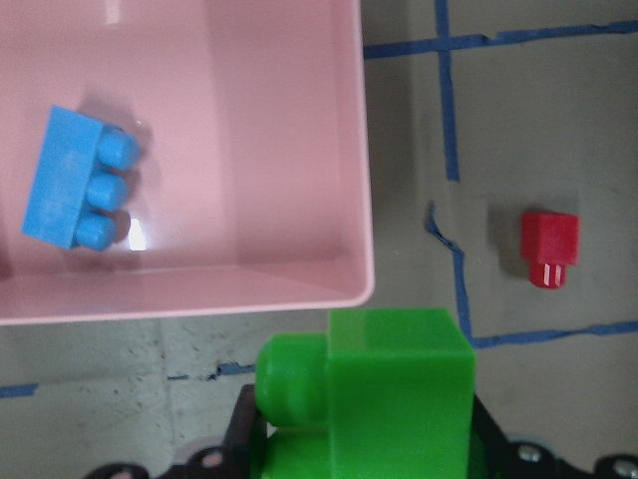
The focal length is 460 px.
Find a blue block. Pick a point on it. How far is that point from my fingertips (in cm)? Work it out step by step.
Where the fingertips would meet: pixel (356, 409), depth ~ 16.0 cm
Blue block: pixel (76, 187), depth ~ 32.7 cm
Forward = object depth - fingertip depth = 32.7 - 16.0 = 16.7 cm
Right of the fingertips ~ -18.8 cm
Down from the fingertips ~ -9.5 cm
Total distance = sqrt(forward**2 + right**2 + down**2) = sqrt(16.7**2 + (-18.8)**2 + (-9.5)**2) = 26.9 cm
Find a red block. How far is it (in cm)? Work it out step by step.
Location: (548, 234)
Opposite edges: (548, 288), (550, 213)
Span in the image = sqrt((550 - 548)**2 + (288 - 213)**2) = 75 px
Actual span ~ 5.8 cm
Depth = focal length * actual span / span in the image = 460 * 5.8 / 75 = 35.6 cm
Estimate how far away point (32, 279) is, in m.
0.36
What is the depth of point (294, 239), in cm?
36.9
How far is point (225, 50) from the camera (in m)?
0.35
